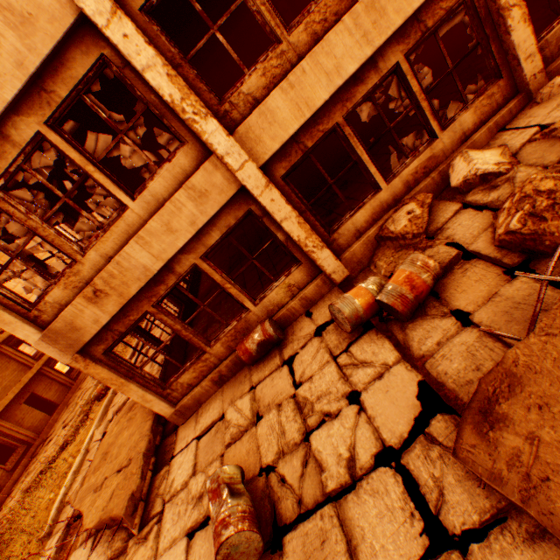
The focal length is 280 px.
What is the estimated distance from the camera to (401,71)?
15.9 feet

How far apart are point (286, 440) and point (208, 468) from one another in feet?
5.86

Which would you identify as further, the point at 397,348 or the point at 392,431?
the point at 397,348

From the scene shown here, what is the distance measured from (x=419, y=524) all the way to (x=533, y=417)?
1.48m

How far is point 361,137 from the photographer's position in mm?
10742

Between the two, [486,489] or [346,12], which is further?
[346,12]

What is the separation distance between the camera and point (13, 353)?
20734 mm

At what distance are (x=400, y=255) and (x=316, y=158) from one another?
8.62 m

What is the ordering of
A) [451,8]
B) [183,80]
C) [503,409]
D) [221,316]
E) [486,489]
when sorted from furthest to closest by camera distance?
[221,316]
[451,8]
[183,80]
[486,489]
[503,409]

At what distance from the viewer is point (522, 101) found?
5.29m

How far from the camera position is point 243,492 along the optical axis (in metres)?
3.57

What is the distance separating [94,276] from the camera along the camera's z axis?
5.14 m

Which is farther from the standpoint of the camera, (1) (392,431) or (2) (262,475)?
(2) (262,475)

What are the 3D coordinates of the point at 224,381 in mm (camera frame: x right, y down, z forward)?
(-1274, 2316, 6418)

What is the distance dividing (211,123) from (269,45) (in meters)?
8.81

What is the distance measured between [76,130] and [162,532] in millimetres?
8474

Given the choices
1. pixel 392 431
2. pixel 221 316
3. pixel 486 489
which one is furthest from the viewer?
pixel 221 316

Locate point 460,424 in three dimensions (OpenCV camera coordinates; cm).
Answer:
(147, 118, 228)

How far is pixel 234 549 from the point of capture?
301 cm

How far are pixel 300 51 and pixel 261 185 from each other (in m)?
2.13

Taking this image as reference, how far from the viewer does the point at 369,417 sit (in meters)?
3.52

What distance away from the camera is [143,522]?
5.15 metres

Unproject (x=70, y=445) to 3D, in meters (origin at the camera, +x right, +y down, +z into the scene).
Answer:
(-8.29, 6.56, 11.07)
